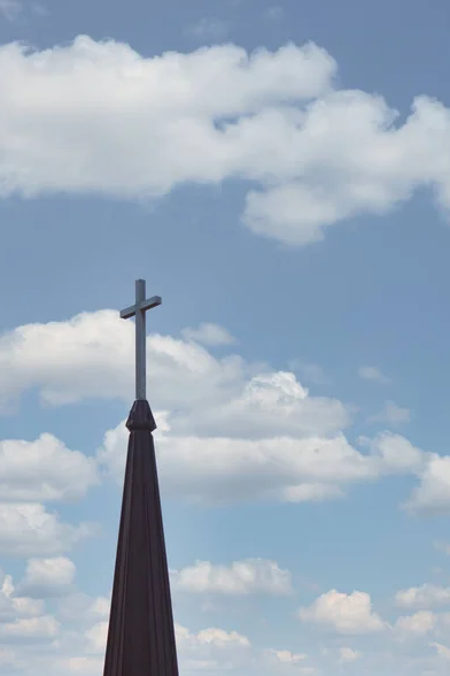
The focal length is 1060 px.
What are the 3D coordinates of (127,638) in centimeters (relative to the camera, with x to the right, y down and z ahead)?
(-140, 433, 1530)

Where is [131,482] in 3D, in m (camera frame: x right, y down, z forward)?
(-1.43, 2.20, 16.21)

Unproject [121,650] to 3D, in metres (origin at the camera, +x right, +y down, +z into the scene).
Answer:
(-1.49, 4.48, 15.27)

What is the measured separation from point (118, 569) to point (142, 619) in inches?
35.5

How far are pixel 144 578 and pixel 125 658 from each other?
1.15m

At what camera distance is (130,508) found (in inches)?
631

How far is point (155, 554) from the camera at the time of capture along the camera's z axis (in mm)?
15836

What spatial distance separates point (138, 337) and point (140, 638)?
4.66m

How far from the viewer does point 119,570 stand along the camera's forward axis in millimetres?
15923

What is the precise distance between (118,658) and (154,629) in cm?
64

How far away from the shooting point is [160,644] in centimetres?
1534

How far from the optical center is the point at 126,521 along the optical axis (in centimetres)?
1604

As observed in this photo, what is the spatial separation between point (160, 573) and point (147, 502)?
1061mm

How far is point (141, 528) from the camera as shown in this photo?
16.0 m

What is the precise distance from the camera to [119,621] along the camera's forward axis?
15.5 m

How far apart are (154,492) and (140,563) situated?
111cm

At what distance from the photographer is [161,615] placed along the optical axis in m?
15.6

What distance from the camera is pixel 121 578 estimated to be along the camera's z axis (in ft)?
51.9
